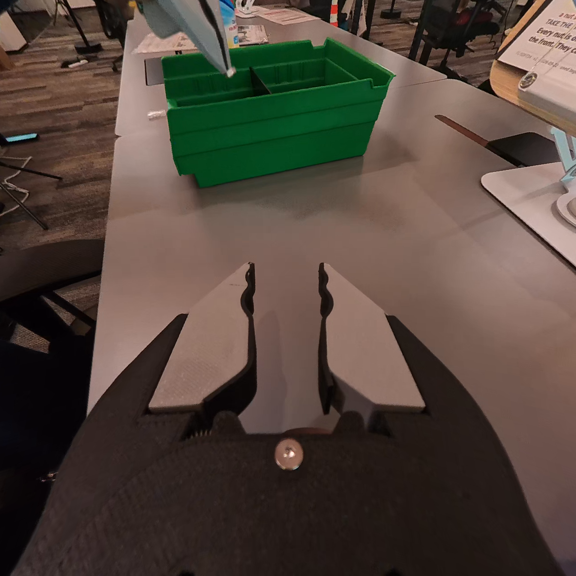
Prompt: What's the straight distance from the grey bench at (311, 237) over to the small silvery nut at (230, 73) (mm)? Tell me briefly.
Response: Just about 177 millimeters.

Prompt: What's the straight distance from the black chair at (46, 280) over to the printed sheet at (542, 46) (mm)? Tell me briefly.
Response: Just about 633 millimeters.

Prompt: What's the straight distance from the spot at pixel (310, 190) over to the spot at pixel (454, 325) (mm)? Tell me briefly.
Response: Just about 241 millimeters.

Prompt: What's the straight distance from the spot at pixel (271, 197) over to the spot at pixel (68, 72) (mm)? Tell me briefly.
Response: Just about 4769 millimeters.

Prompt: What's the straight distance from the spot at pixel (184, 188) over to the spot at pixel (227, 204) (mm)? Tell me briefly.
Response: Just about 78 millimeters.

